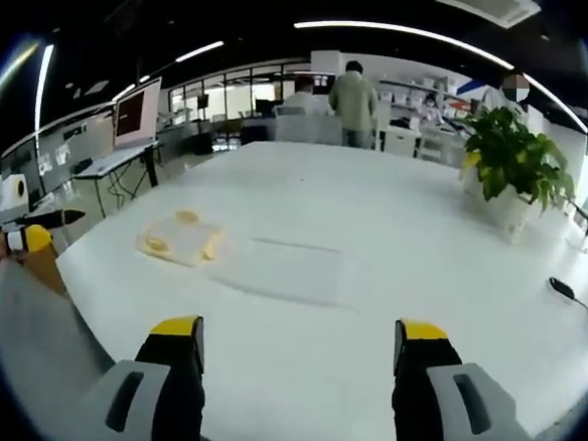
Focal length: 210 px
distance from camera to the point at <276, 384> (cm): 16.0
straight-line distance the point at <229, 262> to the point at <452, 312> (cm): 33.9
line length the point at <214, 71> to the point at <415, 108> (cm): 535.3
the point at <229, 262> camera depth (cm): 31.6
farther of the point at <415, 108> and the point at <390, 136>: point at <415, 108>
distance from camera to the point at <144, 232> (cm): 39.1
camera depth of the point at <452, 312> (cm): 21.1
